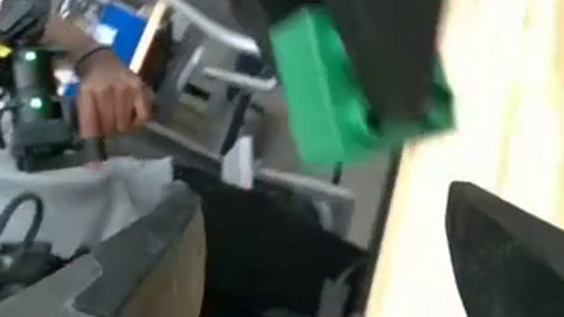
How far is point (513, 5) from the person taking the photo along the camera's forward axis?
1.704ft

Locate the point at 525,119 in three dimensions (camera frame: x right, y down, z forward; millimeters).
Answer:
(202, -33, 450)

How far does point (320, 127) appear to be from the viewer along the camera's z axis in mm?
112

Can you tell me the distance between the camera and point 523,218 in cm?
8.9

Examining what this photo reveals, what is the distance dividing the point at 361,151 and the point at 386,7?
29mm

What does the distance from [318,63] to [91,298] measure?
63 mm

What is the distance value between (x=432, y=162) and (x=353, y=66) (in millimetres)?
455

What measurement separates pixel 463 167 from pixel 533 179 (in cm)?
7.9

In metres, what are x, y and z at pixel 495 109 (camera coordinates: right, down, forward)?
(0.192, -0.045, 0.487)

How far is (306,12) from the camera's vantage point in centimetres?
10.9

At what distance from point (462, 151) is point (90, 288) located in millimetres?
478

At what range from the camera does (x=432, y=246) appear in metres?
0.491

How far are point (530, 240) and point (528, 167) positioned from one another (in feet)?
1.252

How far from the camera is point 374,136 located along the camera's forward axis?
0.108 metres

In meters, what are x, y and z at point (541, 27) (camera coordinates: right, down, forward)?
(0.231, -0.117, 0.474)

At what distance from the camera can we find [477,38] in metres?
0.549

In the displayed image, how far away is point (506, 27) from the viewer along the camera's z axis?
20.32 inches

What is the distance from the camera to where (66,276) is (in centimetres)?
7.0
